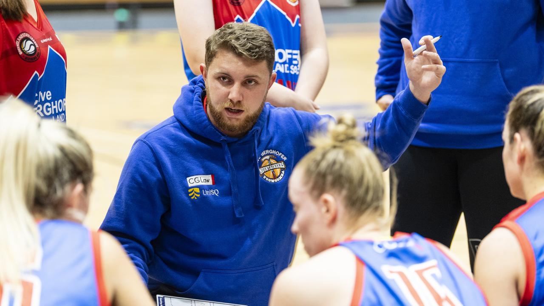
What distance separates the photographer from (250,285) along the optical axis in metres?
4.54

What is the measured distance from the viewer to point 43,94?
182 inches

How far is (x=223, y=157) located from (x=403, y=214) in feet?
3.15

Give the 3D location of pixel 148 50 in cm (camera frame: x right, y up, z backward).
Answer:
(-276, 230, -3005)

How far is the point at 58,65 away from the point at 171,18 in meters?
34.3

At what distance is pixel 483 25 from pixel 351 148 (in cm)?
190

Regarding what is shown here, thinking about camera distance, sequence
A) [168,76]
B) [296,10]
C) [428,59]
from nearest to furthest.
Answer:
[428,59]
[296,10]
[168,76]

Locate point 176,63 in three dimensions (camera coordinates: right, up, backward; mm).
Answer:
(-1854, 1747, -26062)

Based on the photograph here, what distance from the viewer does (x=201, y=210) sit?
4430mm

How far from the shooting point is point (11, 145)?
272 cm

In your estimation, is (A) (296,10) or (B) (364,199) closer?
(B) (364,199)

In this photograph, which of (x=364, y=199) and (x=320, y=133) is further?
(x=320, y=133)

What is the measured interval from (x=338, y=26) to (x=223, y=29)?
116 ft

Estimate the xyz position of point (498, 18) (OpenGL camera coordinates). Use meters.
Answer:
(0.81, 0.48, -4.79)

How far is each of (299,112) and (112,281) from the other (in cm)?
224

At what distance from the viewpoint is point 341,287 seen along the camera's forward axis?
2682 mm

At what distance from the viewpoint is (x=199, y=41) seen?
16.3 feet

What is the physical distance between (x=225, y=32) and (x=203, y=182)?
1.65 feet

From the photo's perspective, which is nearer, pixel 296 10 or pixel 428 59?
pixel 428 59

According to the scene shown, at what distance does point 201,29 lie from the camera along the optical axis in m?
4.95

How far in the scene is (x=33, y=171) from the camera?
2.73 metres

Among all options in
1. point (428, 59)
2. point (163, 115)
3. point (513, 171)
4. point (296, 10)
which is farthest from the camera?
point (163, 115)

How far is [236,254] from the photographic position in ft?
14.8
